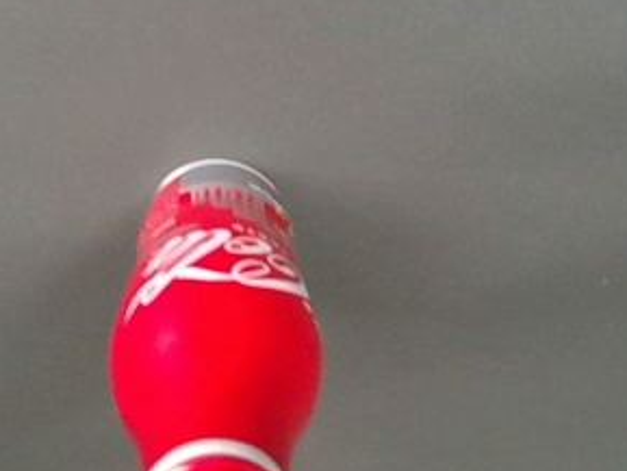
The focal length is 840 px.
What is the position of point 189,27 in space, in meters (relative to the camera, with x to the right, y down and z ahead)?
(-0.043, -0.072, 0.283)

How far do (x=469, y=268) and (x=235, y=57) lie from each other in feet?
0.39

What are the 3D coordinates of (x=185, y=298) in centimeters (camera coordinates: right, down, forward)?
(-3.0, 1.4, 19.2)

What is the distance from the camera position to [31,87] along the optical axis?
0.927 ft

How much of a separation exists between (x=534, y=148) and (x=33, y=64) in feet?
0.59

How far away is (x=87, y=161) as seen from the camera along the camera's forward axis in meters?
0.29

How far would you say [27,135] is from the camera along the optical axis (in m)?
0.29

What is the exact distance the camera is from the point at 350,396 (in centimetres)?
33.5

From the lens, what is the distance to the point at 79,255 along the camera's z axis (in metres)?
0.30

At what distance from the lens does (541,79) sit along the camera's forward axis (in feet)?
1.00

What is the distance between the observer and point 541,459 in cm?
35.6

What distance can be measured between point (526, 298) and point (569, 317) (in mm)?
20

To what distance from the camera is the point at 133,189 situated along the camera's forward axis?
300 millimetres

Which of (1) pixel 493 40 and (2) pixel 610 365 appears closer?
(1) pixel 493 40

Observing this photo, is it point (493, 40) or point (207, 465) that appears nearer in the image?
point (207, 465)

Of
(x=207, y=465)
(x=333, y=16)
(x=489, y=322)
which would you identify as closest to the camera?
(x=207, y=465)

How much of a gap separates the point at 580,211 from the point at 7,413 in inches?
9.18
